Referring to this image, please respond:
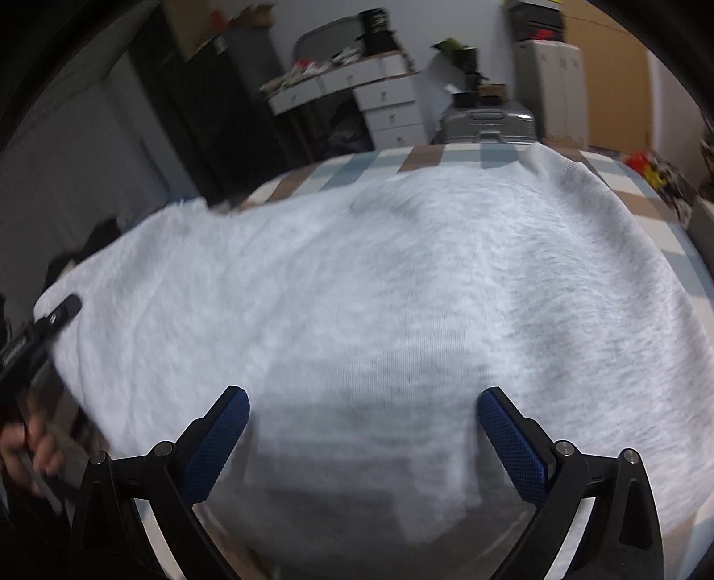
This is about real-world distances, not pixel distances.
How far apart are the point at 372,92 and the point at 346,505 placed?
1.738 metres

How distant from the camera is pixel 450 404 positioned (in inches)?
4.14

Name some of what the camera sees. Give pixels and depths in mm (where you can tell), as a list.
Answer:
- bed (429, 156): 406 mm
- grey sweatshirt (402, 304)

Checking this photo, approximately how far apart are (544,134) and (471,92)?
0.456 m

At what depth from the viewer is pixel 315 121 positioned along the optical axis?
177.2 cm

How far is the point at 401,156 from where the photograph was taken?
43.6 centimetres

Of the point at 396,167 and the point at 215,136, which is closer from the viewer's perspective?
the point at 396,167

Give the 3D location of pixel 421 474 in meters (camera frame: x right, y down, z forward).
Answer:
(0.022, 0.066, 0.095)

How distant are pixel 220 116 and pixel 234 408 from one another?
7.924 feet

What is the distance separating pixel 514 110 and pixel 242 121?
1.811m

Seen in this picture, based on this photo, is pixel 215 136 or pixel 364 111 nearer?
pixel 364 111

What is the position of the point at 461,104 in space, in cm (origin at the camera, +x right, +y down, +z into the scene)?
(50.2, -108.0, 108.7)

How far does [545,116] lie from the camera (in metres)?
0.929

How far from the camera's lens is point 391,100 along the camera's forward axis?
4.040 ft

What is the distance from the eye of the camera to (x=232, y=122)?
1587 mm

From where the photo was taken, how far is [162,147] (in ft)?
6.430

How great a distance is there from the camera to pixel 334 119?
5.622 ft

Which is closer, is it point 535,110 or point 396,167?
point 396,167
